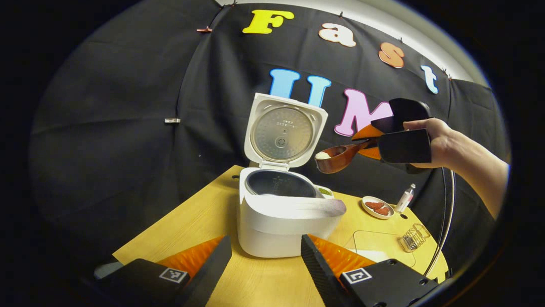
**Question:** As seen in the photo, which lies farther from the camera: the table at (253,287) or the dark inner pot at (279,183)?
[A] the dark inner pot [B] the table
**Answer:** A

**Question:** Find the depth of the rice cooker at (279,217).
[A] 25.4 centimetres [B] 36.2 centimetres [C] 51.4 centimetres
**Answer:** A

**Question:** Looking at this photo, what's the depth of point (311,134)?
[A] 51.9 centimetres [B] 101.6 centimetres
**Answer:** A

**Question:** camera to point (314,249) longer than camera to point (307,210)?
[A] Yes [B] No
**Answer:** B

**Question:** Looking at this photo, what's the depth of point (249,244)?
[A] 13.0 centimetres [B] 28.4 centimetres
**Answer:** B

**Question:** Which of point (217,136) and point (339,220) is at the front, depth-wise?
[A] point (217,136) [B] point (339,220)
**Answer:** B

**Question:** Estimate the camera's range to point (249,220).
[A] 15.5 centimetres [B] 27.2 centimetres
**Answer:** B

